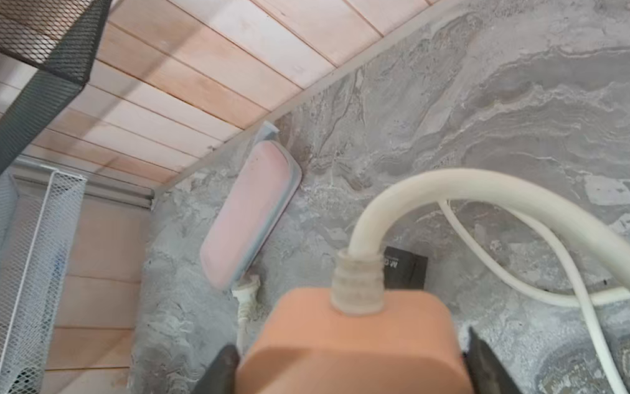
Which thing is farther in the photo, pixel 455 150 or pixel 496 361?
pixel 455 150

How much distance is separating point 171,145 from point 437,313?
2.174ft

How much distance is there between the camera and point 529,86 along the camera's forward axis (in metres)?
0.329

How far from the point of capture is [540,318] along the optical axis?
0.296 metres

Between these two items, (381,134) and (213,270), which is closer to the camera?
(381,134)

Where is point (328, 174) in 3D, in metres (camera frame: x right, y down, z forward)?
(0.016, -0.027, 0.484)

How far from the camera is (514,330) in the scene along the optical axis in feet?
1.011

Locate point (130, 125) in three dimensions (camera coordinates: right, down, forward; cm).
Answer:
(-27.1, -10.4, 64.2)

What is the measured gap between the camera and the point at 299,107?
0.546 metres

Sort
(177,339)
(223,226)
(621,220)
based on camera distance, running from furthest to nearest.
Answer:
(177,339) → (223,226) → (621,220)

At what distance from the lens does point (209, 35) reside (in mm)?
490

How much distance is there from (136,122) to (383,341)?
2.067 ft

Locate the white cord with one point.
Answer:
(526,208)

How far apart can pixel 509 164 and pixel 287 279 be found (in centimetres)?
27.5

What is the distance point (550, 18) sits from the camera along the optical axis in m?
0.325

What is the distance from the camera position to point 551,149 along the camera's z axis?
0.308m

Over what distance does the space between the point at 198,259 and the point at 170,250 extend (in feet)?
0.292

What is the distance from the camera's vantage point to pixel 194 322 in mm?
613
